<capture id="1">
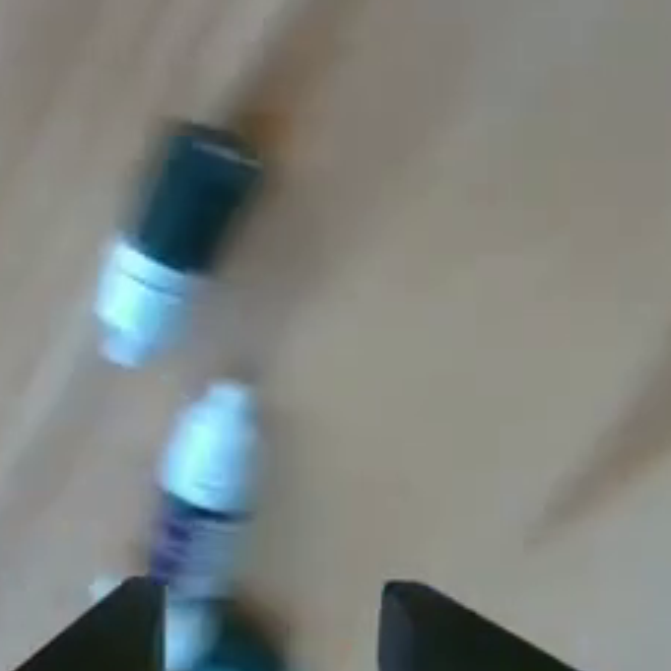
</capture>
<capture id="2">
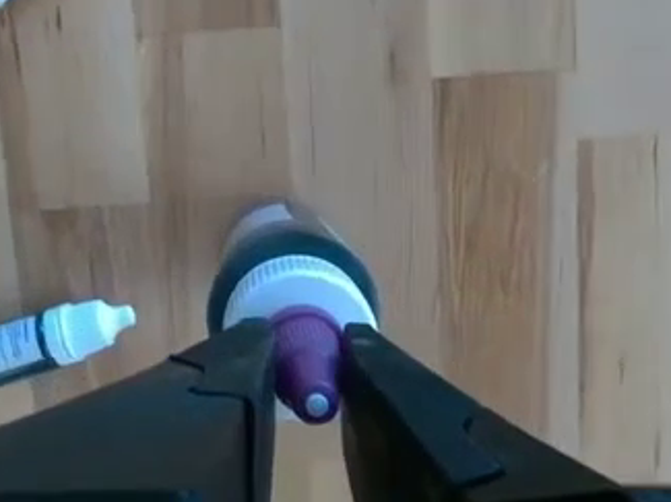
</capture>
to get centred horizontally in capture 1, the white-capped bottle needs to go right.
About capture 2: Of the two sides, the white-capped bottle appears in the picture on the left.
